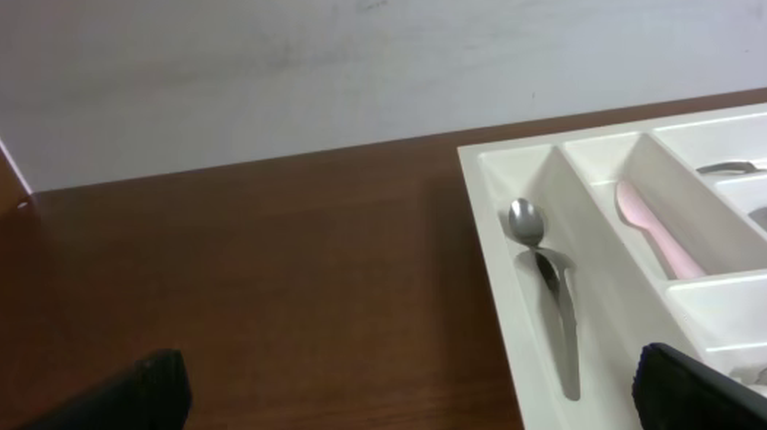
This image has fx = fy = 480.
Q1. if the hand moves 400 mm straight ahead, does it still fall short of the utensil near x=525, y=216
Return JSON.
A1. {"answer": false}

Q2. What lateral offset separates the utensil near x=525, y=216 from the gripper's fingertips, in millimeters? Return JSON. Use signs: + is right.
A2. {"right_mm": 95}

